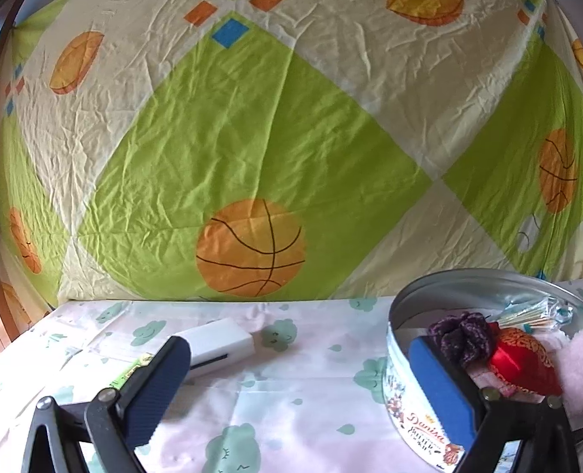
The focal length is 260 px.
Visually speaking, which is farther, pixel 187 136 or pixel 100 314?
pixel 100 314

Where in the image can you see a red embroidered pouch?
(521,361)

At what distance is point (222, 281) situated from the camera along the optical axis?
1.182 feet

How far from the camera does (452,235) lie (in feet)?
1.122

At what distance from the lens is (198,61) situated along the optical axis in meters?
0.267

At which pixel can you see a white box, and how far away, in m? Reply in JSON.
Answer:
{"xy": [217, 344], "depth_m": 0.247}

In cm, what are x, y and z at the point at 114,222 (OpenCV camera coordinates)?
(-26.2, -2.8, 32.7)

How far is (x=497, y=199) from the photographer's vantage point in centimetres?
31.9

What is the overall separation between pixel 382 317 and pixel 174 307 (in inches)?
12.28

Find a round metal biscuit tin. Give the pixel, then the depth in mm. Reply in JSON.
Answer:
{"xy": [397, 357], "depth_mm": 160}

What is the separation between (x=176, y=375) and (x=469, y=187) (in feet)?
1.324

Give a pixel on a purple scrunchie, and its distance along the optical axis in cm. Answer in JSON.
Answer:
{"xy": [461, 335], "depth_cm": 16.0}

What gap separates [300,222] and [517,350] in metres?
0.270

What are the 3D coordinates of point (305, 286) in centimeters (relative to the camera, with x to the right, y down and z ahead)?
(2.1, 7.2, 37.1)

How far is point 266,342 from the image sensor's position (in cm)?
28.9

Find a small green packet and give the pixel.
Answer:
(133, 367)

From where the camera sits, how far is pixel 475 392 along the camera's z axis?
5.8cm

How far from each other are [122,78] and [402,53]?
1.250ft

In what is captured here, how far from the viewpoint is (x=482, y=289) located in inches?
11.04

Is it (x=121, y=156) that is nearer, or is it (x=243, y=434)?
(x=243, y=434)

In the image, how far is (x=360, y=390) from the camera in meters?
0.202

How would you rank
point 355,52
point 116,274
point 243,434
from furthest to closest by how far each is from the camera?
point 116,274
point 355,52
point 243,434

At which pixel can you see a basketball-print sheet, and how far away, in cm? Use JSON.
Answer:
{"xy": [264, 142], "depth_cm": 29.2}
